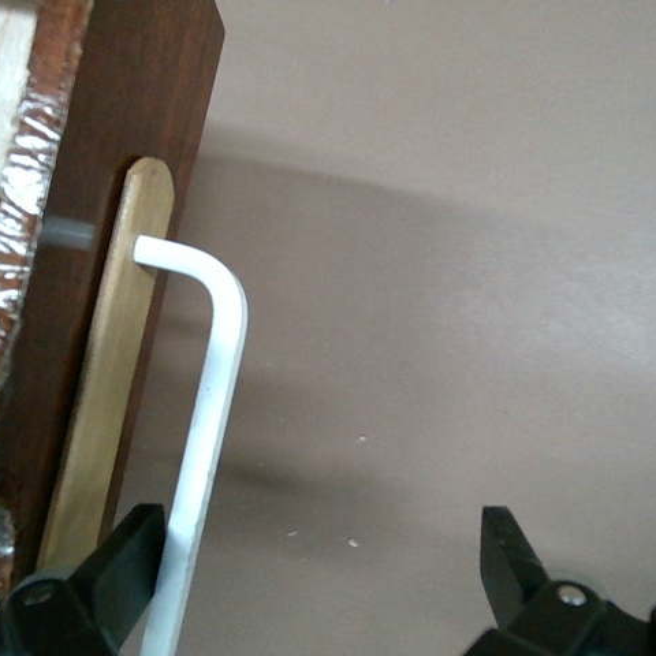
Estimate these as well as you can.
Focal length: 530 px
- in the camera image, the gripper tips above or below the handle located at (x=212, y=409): below
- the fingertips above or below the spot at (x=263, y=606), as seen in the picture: above
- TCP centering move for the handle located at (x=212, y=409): left 0.03 m and up 0.05 m
